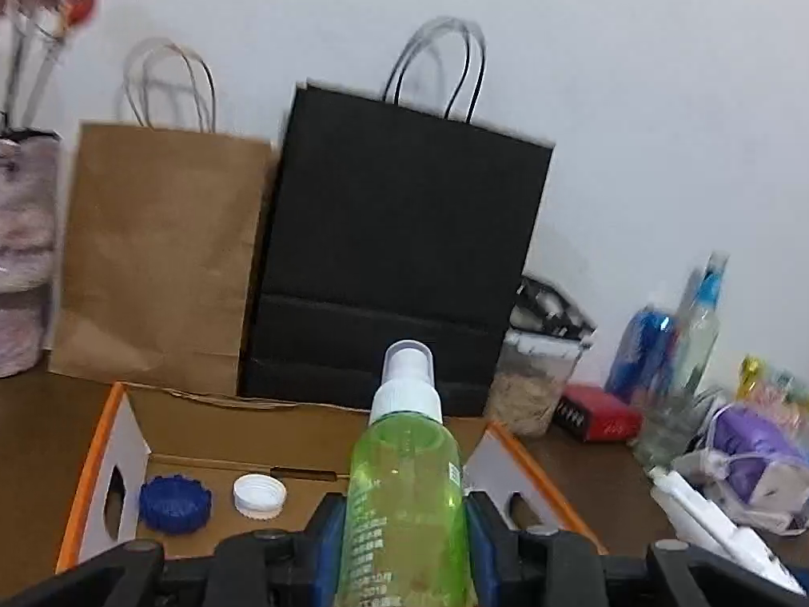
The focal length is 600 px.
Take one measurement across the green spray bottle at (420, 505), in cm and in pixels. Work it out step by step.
Real size: about 2.7 cm
Edge pixels: (347, 505), (462, 505)
Apparent size = 462 - 347 = 115 px
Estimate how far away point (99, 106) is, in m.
0.524
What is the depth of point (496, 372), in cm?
65.2
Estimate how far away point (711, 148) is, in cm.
71.0
